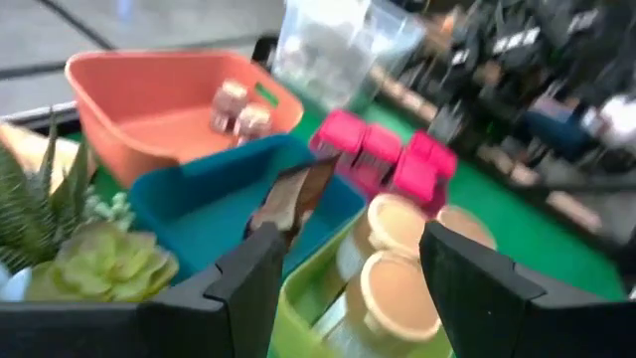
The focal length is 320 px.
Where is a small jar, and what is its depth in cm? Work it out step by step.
Pixel: (231, 97)
Opposite edges: (215, 130), (239, 83)
Apparent size = sqrt((239 - 215)^2 + (130 - 83)^2) = 53 px
True size ≈ 6.8 cm
Depth = focal length * true size / apparent size = 320 * 6.8 / 53 = 41.1 cm
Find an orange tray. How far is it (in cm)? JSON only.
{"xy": [144, 90], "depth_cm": 37.5}
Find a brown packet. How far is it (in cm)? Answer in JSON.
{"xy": [292, 199], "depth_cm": 25.4}
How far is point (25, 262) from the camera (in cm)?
16.1
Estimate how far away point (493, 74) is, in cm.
48.3
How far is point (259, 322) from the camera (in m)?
0.077
